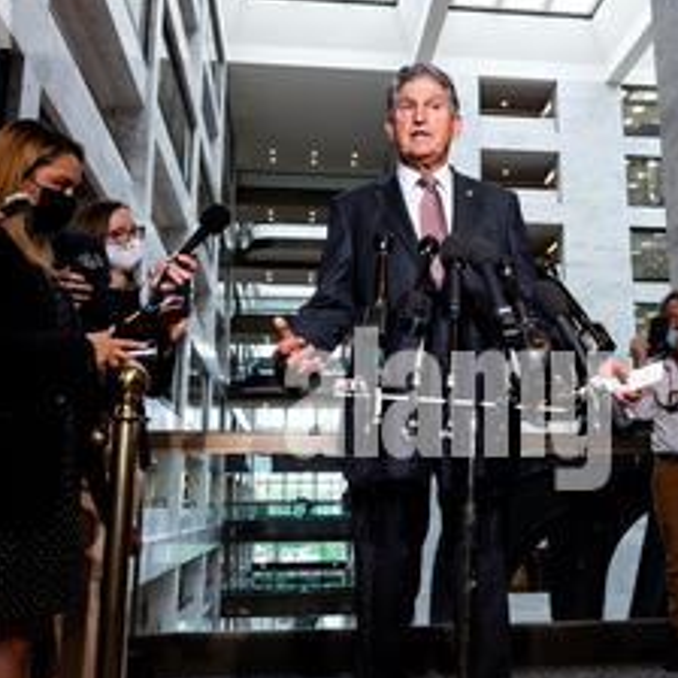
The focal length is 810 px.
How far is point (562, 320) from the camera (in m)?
1.824
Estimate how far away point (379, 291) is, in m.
1.811
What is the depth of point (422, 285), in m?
1.778
